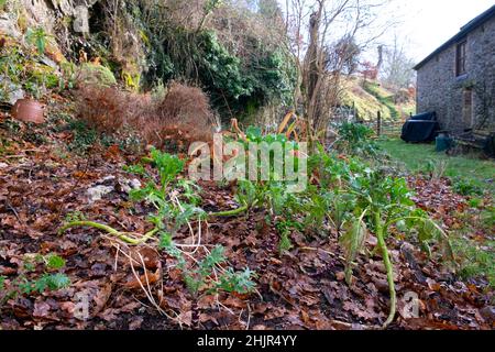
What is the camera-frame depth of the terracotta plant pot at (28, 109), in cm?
395.1
